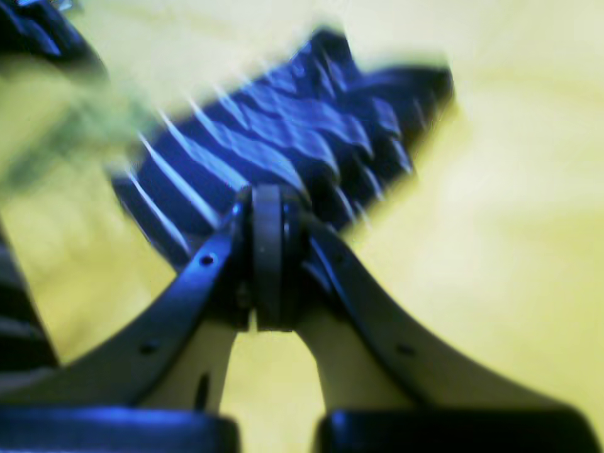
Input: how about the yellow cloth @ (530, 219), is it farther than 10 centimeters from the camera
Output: Yes.
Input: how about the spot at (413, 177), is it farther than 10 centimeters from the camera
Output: Yes.
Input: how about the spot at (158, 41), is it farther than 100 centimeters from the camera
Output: No.
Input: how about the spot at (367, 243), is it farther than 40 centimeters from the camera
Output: No.
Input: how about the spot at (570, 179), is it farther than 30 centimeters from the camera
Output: No.
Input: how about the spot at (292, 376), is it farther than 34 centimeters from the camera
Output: No.
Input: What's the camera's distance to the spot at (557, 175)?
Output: 23.5 centimeters.
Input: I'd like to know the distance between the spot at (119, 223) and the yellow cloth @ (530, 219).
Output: 35.3 centimeters.
